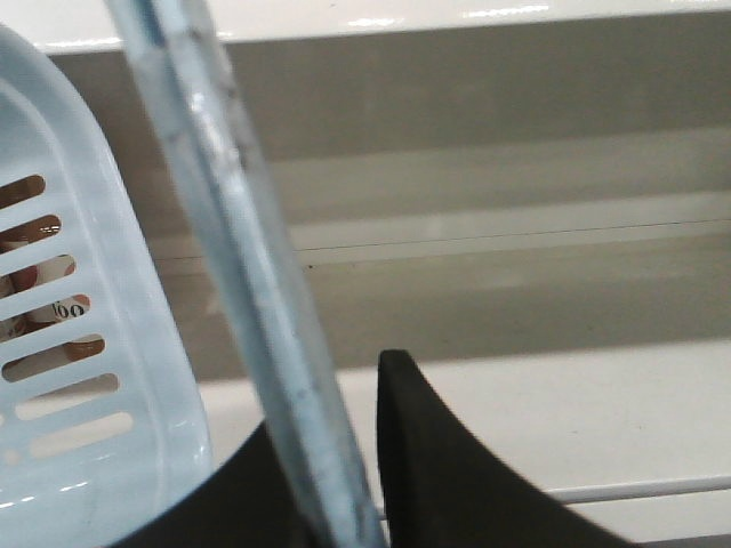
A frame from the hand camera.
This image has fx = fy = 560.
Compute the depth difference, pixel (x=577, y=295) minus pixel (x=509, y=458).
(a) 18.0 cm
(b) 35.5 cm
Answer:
(a) 18.0 cm
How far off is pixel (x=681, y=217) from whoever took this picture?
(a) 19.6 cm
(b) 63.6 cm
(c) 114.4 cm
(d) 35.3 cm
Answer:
(b) 63.6 cm
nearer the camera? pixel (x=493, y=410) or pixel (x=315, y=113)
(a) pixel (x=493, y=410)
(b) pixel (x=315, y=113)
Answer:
(a) pixel (x=493, y=410)
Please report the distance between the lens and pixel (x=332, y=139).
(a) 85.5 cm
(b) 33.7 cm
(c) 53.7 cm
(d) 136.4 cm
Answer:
(c) 53.7 cm
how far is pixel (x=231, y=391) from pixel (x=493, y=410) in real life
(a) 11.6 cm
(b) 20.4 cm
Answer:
(b) 20.4 cm
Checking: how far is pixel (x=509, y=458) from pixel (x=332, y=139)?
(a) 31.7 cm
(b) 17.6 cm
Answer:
(a) 31.7 cm
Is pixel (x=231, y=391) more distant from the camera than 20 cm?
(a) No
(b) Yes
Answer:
(b) Yes
